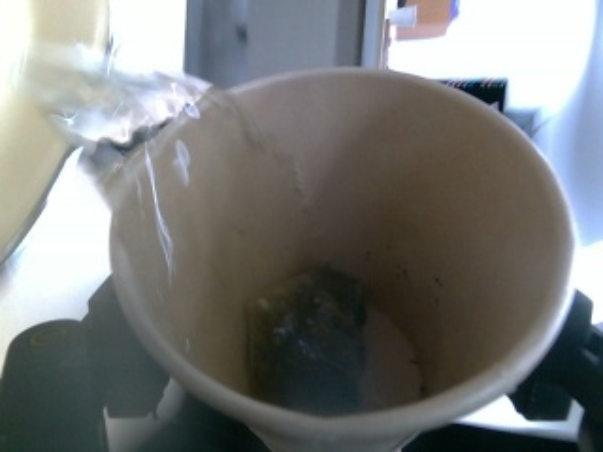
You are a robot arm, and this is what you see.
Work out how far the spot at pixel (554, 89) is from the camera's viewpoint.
152.0 cm
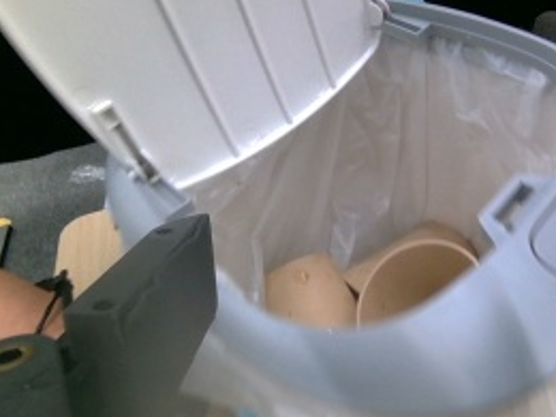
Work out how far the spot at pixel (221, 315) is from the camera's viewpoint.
14.1 cm
